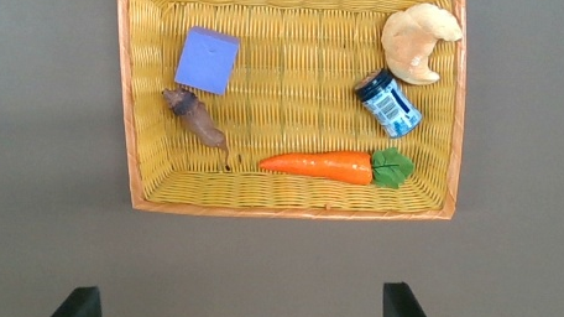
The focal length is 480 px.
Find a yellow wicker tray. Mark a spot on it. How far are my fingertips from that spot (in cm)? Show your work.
Where the fingertips would meet: at (244, 291), depth ≈ 16.4 cm
Yellow wicker tray: at (307, 27), depth ≈ 59.7 cm
Ahead = object depth - fingertip depth = 59.7 - 16.4 = 43.3 cm
Right of the fingertips ≈ 5.0 cm
Down from the fingertips ≈ -17.1 cm
Straight-line distance = sqrt(ahead^2 + right^2 + down^2) = sqrt(43.3^2 + 5.0^2 + (-17.1)^2) = 46.8 cm
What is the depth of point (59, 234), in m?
0.65
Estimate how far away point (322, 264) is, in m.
0.65
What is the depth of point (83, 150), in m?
0.63
